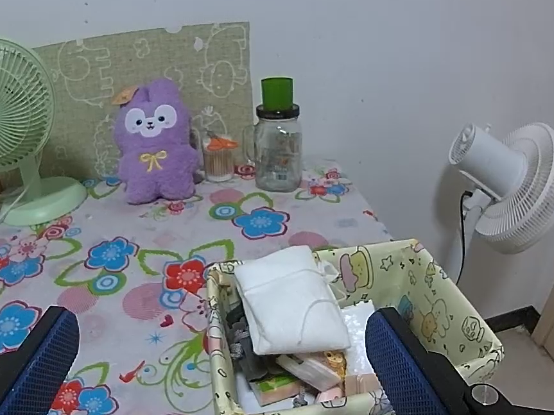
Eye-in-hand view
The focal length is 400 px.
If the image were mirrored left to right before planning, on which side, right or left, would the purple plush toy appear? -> right
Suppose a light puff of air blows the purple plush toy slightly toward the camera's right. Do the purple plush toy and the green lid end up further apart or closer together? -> closer together
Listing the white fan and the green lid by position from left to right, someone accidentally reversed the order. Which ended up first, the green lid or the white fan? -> the white fan
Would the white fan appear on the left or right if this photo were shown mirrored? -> left
